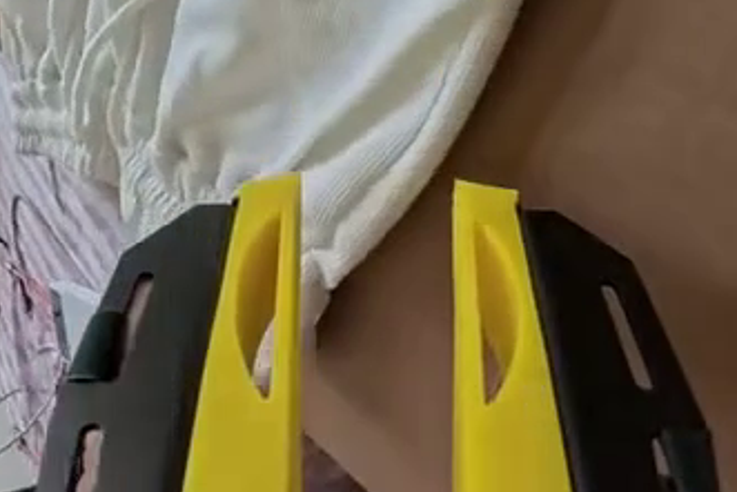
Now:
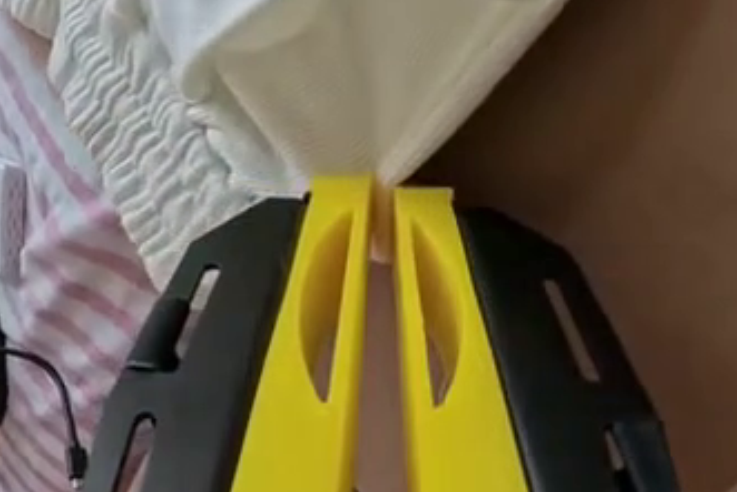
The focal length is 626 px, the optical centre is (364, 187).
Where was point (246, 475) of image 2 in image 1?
moved
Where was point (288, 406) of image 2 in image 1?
moved
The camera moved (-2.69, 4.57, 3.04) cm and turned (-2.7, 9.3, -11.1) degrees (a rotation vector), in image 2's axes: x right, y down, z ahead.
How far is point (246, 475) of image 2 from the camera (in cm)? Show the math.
Same point in image 1: it moved, so can't triangulate
Depth by eye ≈ 7.0 cm
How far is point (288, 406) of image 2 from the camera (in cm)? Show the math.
Same point in image 1: it moved, so can't triangulate
Depth by eye ≈ 7.8 cm
